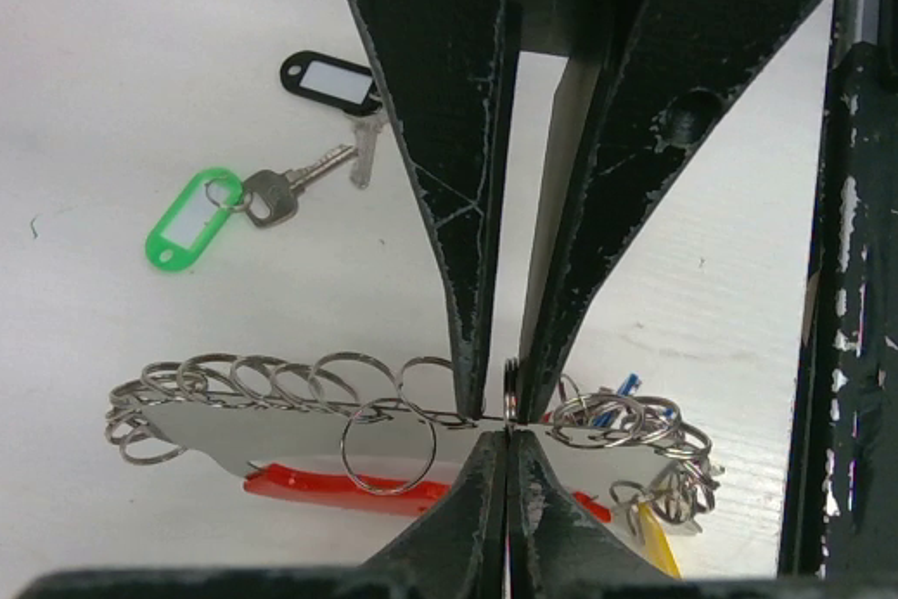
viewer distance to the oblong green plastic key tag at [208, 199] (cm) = 26.9
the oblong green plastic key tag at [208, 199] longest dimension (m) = 0.048
